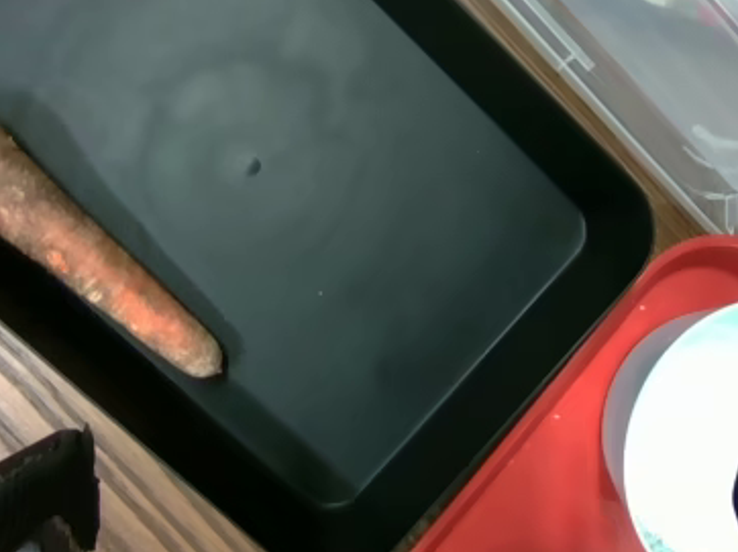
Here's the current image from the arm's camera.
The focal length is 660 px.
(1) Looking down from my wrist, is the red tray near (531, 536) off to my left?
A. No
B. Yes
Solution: A.
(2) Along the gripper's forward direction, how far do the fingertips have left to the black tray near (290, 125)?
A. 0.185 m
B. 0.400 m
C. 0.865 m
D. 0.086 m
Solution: A.
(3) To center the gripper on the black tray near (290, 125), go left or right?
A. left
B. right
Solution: A.
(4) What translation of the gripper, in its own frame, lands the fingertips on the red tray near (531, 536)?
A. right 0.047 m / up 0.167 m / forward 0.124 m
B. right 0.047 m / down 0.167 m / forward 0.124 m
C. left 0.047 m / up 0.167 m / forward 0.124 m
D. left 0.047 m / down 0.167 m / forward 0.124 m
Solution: B.
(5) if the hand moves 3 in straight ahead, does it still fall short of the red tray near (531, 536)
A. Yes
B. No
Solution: A.
